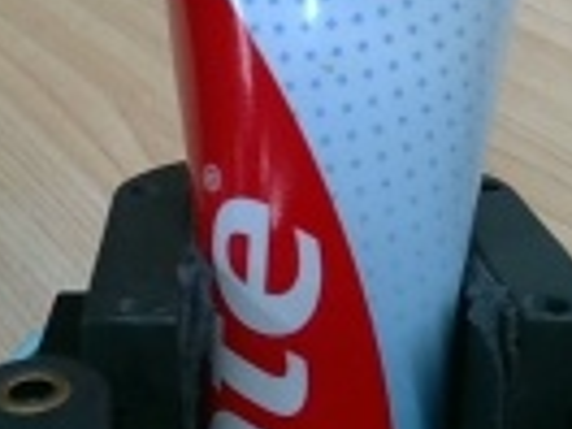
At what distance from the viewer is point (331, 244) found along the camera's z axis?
7.5 centimetres

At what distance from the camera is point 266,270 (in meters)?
0.076

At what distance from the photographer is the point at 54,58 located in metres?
0.290

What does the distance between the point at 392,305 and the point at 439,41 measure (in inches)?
0.85

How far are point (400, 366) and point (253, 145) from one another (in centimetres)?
2.3

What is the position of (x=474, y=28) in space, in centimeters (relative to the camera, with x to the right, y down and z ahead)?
(1.4, -1.4, 7.3)

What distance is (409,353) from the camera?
0.080 meters

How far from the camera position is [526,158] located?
0.833 ft

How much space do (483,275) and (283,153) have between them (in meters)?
0.022

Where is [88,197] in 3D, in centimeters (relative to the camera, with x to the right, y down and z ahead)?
(-5.4, -0.5, 25.5)

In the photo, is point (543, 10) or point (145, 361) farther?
point (543, 10)

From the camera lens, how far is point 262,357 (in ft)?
0.258

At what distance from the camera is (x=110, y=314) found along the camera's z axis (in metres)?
0.073

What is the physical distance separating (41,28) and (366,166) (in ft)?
0.816

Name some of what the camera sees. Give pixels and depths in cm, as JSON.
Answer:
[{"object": "tube", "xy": [340, 162], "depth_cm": 7.2}]

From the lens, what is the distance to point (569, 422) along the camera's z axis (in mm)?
76
